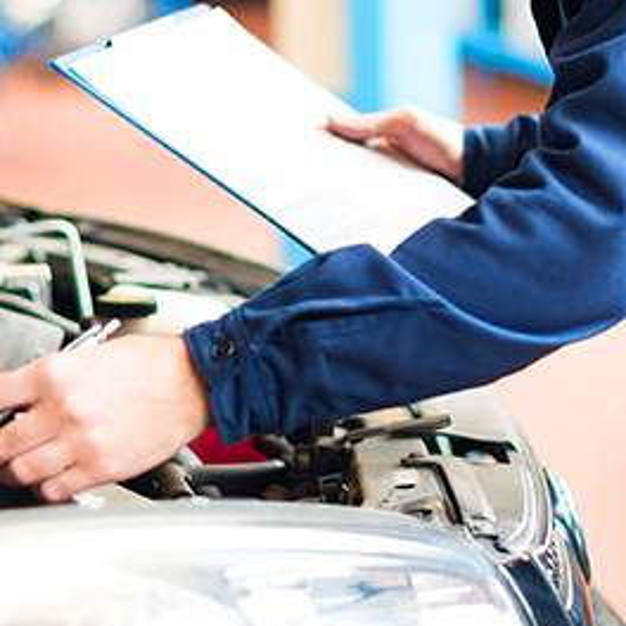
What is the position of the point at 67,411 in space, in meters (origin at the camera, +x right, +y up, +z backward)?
(-0.16, -0.06, -0.96)

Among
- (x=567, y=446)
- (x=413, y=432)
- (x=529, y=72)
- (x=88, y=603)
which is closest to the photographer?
(x=88, y=603)

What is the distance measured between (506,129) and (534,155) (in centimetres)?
64

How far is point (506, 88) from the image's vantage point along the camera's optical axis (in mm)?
7970

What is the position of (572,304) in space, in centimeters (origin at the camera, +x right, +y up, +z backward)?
(16, 1, -93)

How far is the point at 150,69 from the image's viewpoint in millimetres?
1400

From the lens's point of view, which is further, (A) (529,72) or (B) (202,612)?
(A) (529,72)

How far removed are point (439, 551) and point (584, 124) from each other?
0.30m

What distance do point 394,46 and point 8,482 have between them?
3.02 metres

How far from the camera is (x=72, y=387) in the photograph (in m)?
0.96

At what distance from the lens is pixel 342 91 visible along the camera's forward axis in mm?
4200

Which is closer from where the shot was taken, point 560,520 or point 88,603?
point 88,603

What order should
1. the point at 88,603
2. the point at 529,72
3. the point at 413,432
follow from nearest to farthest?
the point at 88,603, the point at 413,432, the point at 529,72

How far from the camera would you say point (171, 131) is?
4.36 ft

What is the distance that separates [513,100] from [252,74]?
6.22 m

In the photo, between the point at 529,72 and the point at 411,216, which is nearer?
the point at 411,216

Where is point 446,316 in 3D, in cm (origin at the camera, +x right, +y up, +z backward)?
(8, 0, -93)

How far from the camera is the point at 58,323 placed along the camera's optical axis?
148 cm

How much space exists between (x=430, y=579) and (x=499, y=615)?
0.20ft

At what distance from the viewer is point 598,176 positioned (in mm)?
908

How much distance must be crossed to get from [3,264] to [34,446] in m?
0.82

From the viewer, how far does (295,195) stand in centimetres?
136

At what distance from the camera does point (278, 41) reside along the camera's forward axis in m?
4.39
